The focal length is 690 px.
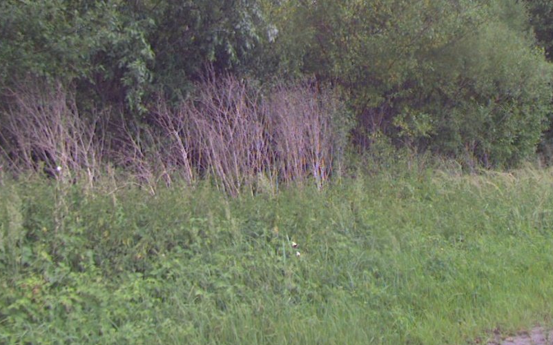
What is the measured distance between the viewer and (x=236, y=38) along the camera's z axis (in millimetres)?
10682

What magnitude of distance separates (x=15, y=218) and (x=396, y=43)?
945 cm

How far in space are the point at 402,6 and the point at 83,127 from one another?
7703 mm

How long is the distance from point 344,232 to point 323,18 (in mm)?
6606

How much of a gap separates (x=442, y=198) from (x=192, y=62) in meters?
4.25

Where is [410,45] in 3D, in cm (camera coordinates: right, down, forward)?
(246, -227, 1276)

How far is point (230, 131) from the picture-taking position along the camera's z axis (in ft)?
31.3

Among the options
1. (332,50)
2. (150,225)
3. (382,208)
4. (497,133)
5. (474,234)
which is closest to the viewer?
(150,225)

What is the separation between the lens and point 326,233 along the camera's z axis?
7177mm

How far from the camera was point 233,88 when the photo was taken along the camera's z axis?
32.3 feet

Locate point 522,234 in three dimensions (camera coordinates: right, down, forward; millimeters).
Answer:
(2925, 703, 8440)

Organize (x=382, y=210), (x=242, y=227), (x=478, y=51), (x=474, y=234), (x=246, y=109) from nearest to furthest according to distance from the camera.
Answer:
(x=242, y=227), (x=474, y=234), (x=382, y=210), (x=246, y=109), (x=478, y=51)

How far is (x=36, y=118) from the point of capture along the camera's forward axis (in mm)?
8057

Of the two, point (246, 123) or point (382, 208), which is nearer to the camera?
point (382, 208)

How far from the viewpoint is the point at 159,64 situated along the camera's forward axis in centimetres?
1133

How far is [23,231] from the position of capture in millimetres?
5097

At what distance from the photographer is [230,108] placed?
31.5 feet

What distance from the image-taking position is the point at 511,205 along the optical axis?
348 inches

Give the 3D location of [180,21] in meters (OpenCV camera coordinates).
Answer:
(-1.62, -2.45, 11.31)

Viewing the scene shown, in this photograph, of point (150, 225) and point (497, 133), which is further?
point (497, 133)

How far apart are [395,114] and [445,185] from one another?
286 centimetres

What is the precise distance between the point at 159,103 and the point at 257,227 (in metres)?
3.69

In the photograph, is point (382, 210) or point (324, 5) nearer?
point (382, 210)
